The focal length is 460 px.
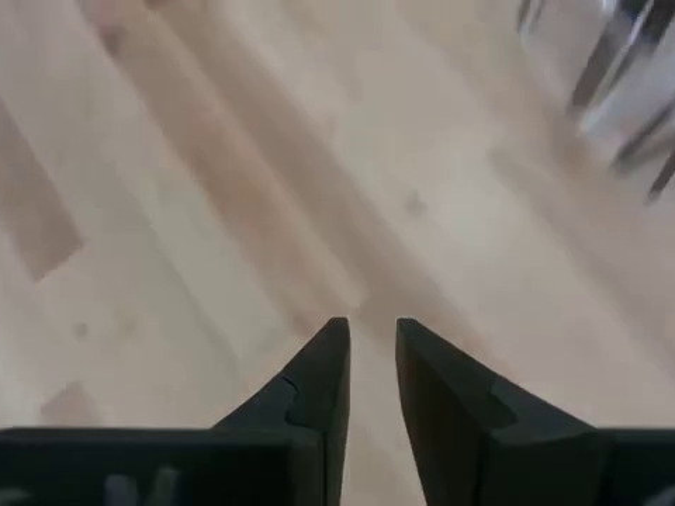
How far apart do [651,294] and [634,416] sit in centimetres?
6.6

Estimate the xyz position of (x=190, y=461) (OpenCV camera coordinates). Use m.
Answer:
(-0.012, 0.016, 0.035)

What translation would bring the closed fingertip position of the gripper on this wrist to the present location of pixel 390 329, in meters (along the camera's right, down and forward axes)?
(0.022, 0.026, 0.159)

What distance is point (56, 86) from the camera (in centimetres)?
33.1

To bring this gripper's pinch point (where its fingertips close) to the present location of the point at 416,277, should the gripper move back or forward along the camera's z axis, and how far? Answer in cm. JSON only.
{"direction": "forward", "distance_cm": 16.1}

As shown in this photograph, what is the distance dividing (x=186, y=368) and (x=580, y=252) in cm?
24.3

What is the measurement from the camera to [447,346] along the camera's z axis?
0.09 metres

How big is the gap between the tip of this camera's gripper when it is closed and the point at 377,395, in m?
0.17

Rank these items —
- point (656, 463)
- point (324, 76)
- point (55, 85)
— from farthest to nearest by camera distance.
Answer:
point (55, 85), point (324, 76), point (656, 463)

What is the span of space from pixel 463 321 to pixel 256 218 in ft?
0.46

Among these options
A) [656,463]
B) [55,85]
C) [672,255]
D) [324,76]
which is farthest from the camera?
[55,85]

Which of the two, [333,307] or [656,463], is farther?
[333,307]

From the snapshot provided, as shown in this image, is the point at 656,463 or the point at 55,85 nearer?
the point at 656,463

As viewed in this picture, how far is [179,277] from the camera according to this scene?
0.29 meters

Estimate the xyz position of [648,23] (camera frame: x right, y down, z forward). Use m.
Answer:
(0.154, -0.114, 0.228)

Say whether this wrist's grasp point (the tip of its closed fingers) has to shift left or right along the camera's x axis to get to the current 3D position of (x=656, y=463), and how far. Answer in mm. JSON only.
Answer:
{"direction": "right", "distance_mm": 17}

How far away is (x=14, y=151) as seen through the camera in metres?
0.33

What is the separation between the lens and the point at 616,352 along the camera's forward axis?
0.25 metres

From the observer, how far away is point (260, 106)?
30.3cm

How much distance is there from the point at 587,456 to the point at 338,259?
240mm

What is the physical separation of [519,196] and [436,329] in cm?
9.2

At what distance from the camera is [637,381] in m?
0.24

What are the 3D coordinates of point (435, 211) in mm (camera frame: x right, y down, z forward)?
(58, -25, 275)

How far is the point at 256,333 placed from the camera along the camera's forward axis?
0.28 m

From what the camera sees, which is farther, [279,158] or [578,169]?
[279,158]

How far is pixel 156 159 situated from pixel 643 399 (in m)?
0.33

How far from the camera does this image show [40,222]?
31.5cm
